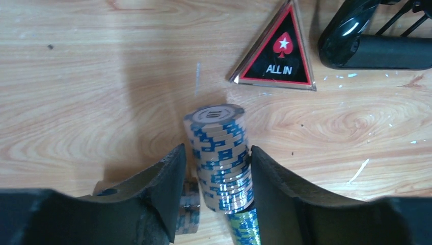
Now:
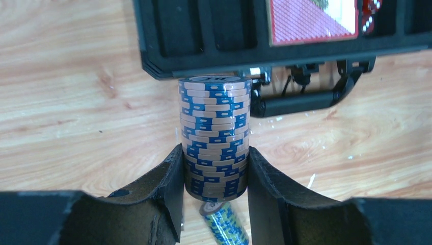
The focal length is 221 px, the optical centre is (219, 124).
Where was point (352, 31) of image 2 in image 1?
out of view
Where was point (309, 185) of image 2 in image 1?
[357, 173]
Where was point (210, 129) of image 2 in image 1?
moved
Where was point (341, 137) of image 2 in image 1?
[413, 114]
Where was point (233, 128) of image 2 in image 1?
moved
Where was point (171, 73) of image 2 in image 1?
out of view
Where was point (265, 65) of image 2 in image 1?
out of view
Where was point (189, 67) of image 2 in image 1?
out of view
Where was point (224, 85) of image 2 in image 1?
moved
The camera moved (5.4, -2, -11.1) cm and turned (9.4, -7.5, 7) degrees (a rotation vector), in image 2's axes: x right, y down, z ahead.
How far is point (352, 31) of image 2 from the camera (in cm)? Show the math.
Same point in image 1: out of view, so can't triangulate
Depth by eye ≈ 21.6 cm
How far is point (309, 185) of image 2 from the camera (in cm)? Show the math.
Same point in image 1: (357, 173)
Lens distortion: small
With the camera's turn undone = (357, 173) rotated by (-9.4, 7.5, -7) degrees = (418, 198)
Shift in x = 418 - 309 = 109 px
Pixels from centre = 418 - 219 = 199 px
Depth = (focal length · move right - pixels from centre · move ahead) / shift = (221 · 5.4 - 199 · (-11.1)) / 109 = (1193.4 - (-2208.9)) / 109 = 3402.3 / 109 = 31.2 cm
